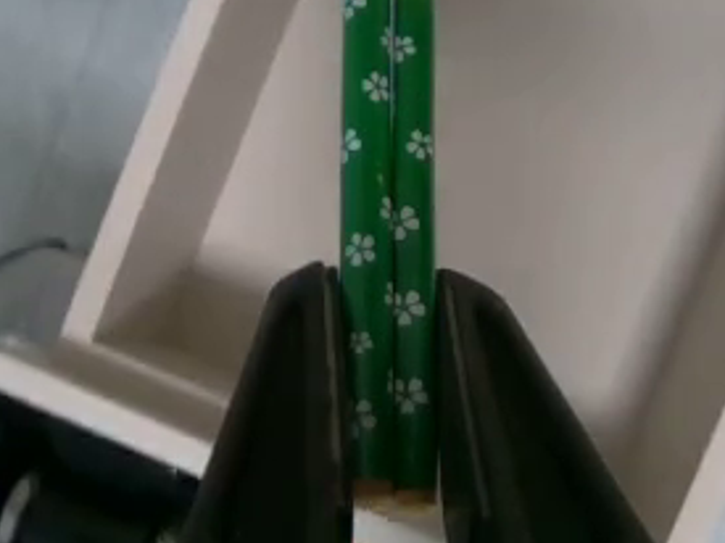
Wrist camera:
how far is it the surface at (631, 446) to the drawer at (589, 191)
Answer: 6.7 inches
how far is it the surface at (631, 257) to the chopsticks at (386, 243)
Answer: 19.2 inches
how far is it the surface at (386, 491) to the surface at (673, 309)
Answer: 19.7 inches
how far is it the surface at (467, 59) to the surface at (85, 106)
Answer: 23.0 inches
What's the depth of the drawer at (589, 191) in this frame?
Answer: 23.2 inches
Work out how far the surface at (85, 106) is from the camera's viewpoint.
Answer: 39.7 inches
delta depth the surface at (673, 309) vs the chopsticks at (386, 243)?
Answer: 17.6 inches
